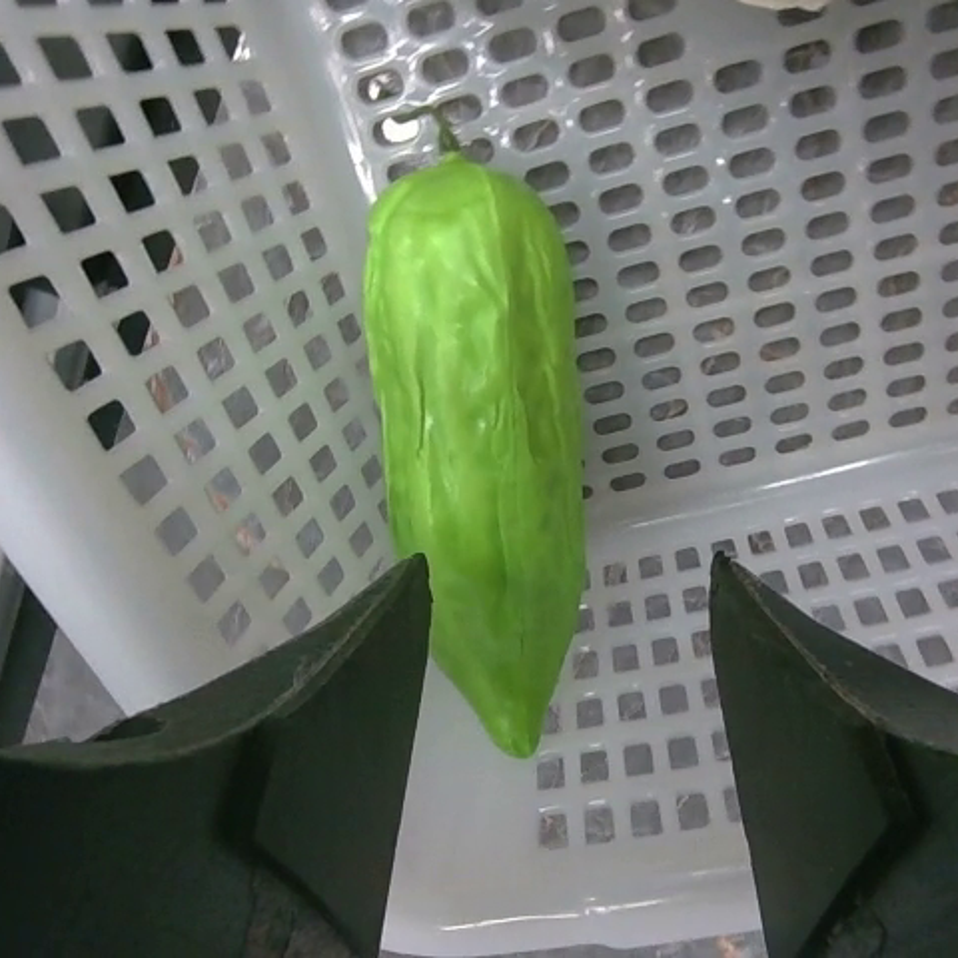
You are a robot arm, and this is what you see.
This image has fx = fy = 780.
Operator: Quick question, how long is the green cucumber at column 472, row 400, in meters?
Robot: 0.142
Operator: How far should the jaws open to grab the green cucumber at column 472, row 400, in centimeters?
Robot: 4.3
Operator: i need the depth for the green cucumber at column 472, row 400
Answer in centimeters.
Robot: 15.2
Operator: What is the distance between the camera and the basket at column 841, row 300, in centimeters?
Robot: 19.9
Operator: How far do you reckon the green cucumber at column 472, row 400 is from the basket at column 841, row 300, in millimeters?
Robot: 105
